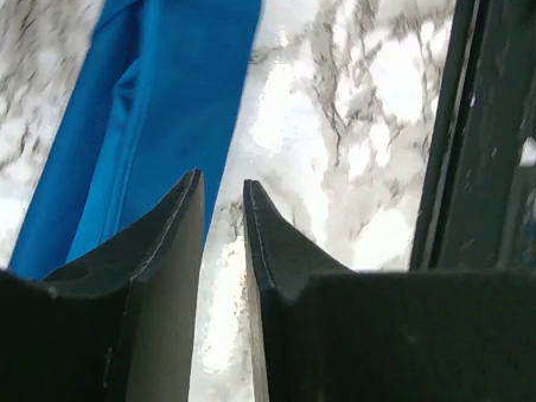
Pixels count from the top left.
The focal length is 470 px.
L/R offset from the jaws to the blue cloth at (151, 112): 3.9 cm left
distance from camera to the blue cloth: 23.5 cm
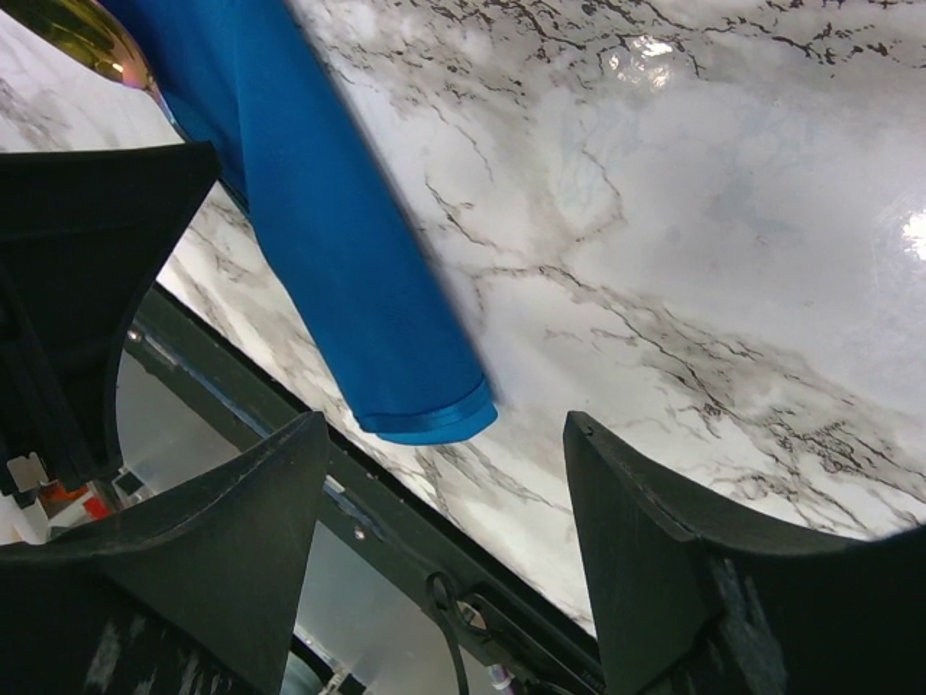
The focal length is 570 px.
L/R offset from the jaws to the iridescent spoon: 12.9 cm left
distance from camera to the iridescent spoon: 19.7 cm
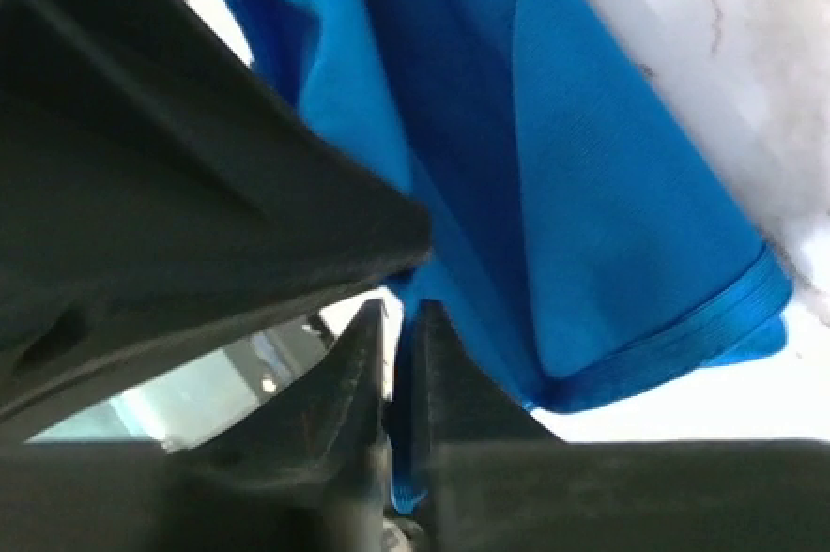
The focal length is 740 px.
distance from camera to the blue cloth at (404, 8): 15.2 cm
